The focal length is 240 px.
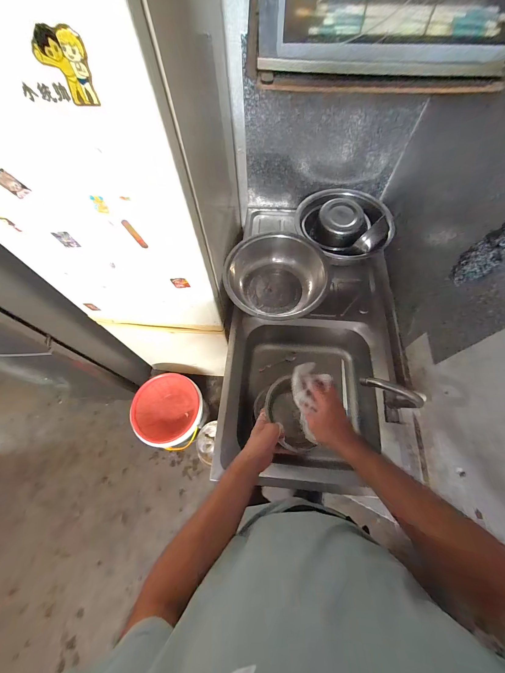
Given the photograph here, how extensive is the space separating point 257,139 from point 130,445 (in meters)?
1.631

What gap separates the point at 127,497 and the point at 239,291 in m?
1.305

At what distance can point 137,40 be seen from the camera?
0.900 ft

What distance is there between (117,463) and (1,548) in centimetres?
62.4

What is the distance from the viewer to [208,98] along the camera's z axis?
0.714 m

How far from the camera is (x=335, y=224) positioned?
2.831 feet

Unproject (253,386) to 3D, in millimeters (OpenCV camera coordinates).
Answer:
(5, 180, 888)

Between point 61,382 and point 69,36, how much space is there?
79.33 inches

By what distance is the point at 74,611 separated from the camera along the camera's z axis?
1112mm

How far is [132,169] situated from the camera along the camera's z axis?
0.396m

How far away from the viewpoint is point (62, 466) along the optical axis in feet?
4.576

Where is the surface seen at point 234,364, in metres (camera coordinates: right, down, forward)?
(-0.057, 0.088, 0.776)

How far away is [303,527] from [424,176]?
86.6 cm

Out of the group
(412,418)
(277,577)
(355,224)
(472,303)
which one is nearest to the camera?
(277,577)

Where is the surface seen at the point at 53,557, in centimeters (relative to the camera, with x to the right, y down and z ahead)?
(-101.2, 112.6, 124.3)

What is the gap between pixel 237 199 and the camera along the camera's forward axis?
3.375 feet

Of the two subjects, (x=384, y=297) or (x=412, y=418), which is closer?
(x=412, y=418)

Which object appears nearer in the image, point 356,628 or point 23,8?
point 356,628

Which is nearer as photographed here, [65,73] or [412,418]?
[65,73]

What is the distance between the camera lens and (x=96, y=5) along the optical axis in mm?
250

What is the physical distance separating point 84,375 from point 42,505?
0.704 meters

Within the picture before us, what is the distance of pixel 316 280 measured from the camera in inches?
31.96

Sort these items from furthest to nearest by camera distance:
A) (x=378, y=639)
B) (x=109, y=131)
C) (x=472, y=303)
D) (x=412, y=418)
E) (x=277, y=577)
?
(x=412, y=418)
(x=472, y=303)
(x=109, y=131)
(x=277, y=577)
(x=378, y=639)
